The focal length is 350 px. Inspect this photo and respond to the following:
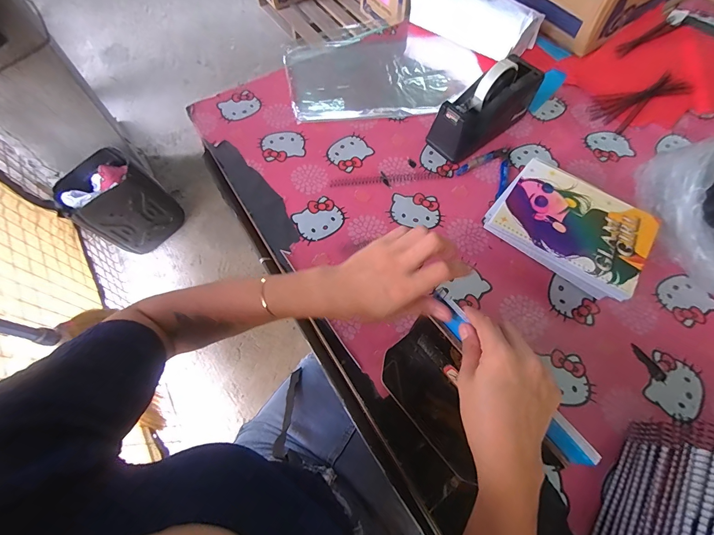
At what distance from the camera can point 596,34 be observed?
2.421ft

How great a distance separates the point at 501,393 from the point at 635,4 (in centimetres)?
93.1

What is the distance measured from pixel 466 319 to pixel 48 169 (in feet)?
5.476

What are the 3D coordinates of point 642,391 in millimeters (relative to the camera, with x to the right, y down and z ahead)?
(380, 165, 464)

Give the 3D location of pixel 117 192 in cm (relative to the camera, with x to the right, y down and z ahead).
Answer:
(-89.2, -27.8, 129.4)

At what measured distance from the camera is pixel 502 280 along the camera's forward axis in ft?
1.756

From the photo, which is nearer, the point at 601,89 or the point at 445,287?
the point at 445,287

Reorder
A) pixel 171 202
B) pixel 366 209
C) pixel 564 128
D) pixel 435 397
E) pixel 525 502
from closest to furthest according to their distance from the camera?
pixel 525 502 → pixel 435 397 → pixel 366 209 → pixel 564 128 → pixel 171 202

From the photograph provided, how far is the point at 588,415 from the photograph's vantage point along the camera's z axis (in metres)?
0.451

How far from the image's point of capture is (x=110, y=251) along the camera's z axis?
1627 millimetres

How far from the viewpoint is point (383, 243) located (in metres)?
0.354

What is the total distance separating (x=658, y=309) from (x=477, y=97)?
433 mm

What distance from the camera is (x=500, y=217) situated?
0.500 metres

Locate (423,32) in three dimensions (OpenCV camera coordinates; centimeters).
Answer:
(15.6, -55.3, 81.7)

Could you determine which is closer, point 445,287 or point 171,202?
point 445,287

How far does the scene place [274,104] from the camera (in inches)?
27.71

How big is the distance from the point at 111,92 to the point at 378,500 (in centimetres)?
244.6

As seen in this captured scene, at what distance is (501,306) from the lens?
0.518 metres

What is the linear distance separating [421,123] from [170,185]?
1.512 m

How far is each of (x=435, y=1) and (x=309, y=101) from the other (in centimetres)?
37.2

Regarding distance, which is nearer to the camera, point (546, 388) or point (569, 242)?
point (546, 388)

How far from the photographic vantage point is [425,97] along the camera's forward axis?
0.730 meters

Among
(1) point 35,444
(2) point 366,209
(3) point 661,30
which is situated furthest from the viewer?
(3) point 661,30
